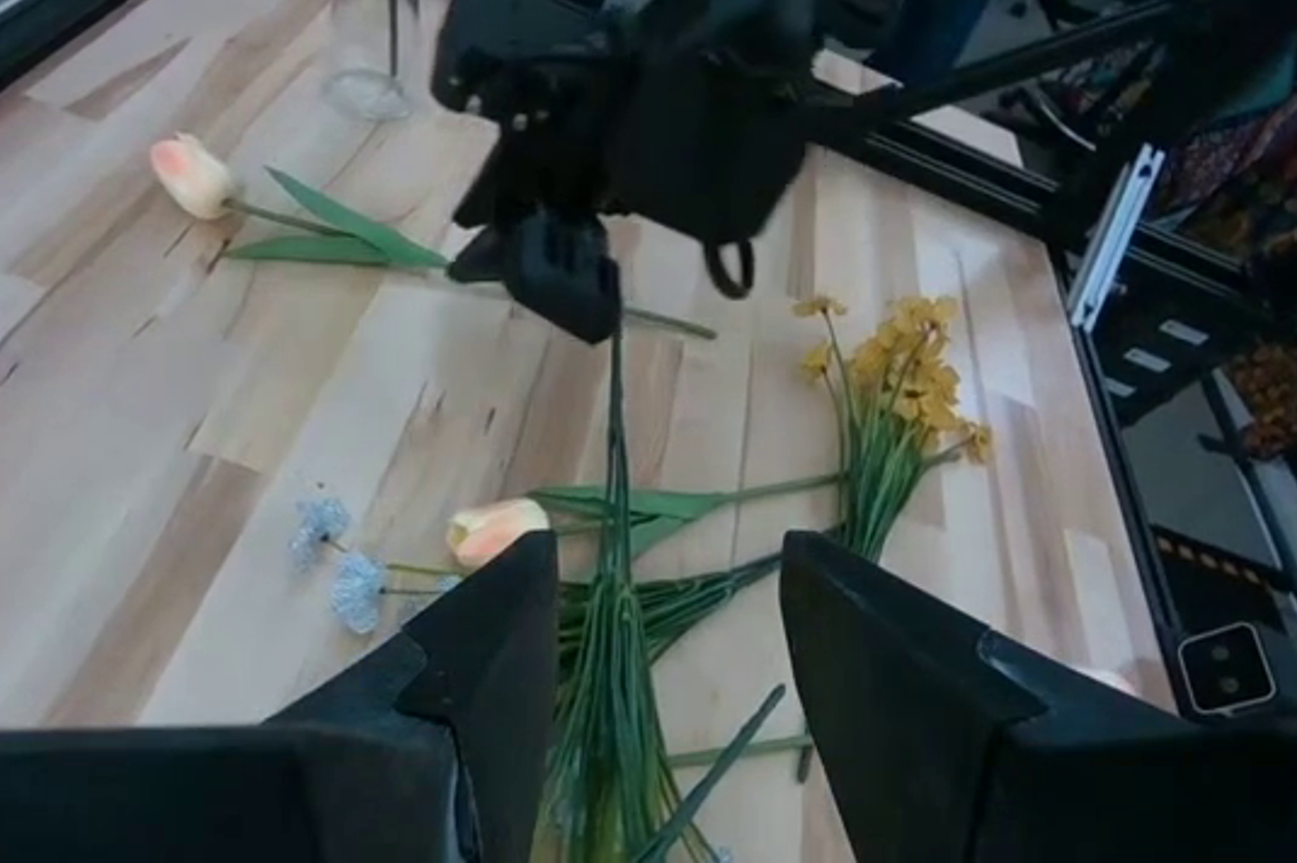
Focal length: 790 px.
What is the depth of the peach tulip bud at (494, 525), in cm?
34.9
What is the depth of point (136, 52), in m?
0.48
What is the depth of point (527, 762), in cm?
8.2
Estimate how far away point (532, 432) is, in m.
0.41
